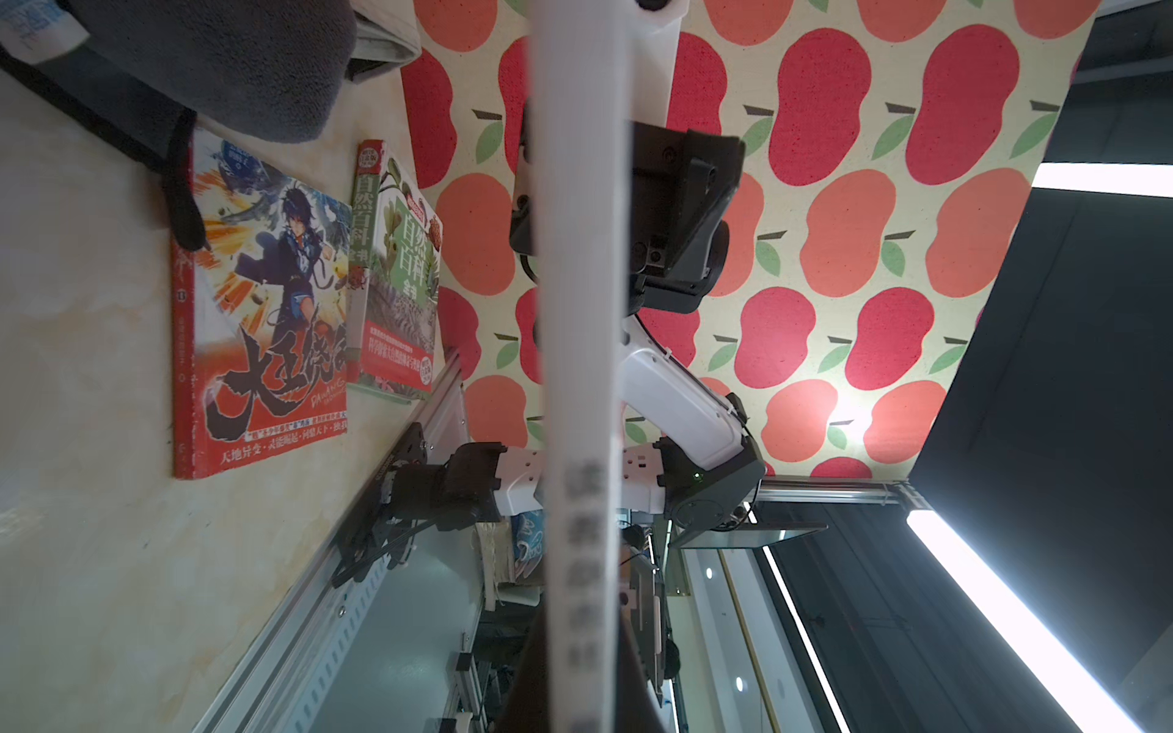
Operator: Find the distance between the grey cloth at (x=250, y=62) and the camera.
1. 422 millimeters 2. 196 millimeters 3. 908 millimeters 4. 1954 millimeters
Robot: 2
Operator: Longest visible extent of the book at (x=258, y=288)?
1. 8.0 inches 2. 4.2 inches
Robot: 1
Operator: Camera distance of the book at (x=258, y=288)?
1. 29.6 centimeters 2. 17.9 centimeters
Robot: 1
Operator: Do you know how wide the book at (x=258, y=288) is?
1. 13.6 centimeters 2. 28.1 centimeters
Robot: 1
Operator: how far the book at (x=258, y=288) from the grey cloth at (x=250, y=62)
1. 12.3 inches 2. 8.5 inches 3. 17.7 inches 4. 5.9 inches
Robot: 4
